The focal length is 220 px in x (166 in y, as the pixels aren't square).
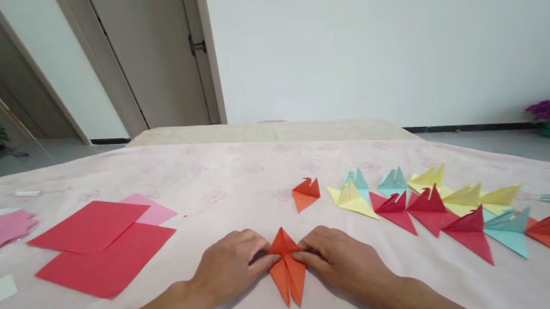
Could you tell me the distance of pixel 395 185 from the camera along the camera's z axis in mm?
493

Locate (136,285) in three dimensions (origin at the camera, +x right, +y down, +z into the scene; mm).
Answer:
(-190, 239, 263)

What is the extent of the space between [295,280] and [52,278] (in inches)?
13.77

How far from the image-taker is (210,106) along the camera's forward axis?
2.250 meters

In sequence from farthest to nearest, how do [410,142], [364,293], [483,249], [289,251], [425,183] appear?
[410,142] → [425,183] → [483,249] → [289,251] → [364,293]

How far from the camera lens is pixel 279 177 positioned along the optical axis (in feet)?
1.765

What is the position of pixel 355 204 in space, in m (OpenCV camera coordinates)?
(0.152, 0.129, 0.436)

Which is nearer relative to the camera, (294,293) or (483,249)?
(294,293)

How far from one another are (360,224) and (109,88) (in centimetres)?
201.2

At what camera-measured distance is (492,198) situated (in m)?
0.428

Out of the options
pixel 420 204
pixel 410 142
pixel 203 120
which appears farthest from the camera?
pixel 203 120

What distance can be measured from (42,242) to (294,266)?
43.7 cm

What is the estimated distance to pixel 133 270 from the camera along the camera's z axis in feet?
0.934

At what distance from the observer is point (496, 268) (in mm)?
312

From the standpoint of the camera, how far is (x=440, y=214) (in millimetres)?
413

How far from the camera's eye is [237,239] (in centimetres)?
29.1

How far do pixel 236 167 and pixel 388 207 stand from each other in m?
0.357

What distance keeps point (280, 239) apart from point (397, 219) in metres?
0.228

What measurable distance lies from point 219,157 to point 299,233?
1.273ft

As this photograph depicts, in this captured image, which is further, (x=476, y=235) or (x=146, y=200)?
(x=146, y=200)

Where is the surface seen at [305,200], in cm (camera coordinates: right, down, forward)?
(6.1, 12.5, 45.0)

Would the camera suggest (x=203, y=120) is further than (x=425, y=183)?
Yes

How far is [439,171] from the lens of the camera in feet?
1.571
